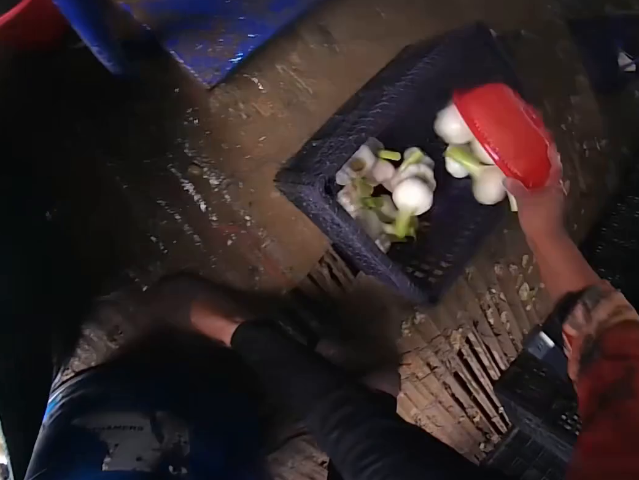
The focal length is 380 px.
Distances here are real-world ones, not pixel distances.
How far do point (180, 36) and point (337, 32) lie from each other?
333mm

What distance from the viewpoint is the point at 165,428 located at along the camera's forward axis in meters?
0.492

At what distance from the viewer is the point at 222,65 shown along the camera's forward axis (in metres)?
0.538

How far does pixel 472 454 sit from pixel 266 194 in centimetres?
122.8

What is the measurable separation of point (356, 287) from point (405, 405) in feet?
1.388

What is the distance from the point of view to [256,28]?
53.6cm

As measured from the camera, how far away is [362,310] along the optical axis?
81.5cm

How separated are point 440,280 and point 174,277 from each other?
1.576 ft

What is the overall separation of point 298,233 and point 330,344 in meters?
0.273

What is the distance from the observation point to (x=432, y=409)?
1009 millimetres

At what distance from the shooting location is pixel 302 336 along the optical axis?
781mm

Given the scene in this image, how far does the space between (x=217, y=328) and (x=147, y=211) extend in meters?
0.246

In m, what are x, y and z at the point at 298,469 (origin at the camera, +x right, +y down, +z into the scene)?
(-0.065, 0.612, 0.877)

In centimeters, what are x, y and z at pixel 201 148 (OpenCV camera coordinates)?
(-21.2, -16.4, 64.1)

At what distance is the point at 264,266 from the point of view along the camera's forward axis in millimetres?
736

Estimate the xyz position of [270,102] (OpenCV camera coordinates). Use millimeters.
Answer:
(-94, -258, 674)

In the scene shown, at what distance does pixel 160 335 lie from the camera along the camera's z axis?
25.03 inches

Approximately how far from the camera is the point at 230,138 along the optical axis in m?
0.660
